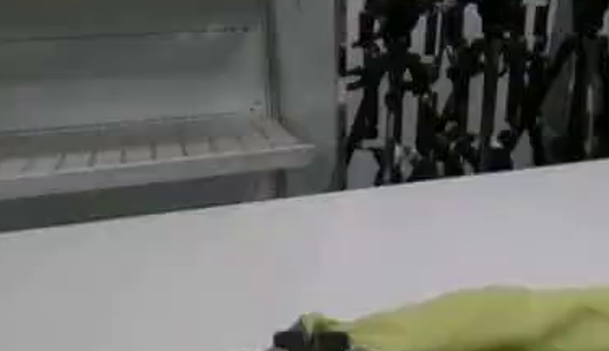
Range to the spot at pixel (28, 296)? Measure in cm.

38.6 cm

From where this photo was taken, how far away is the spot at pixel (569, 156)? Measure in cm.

142.8 cm

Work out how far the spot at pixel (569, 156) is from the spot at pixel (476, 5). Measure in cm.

46.2 cm

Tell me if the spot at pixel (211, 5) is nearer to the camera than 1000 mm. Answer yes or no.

no

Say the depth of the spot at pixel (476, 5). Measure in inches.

52.3 in

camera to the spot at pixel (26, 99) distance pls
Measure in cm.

120.8 cm

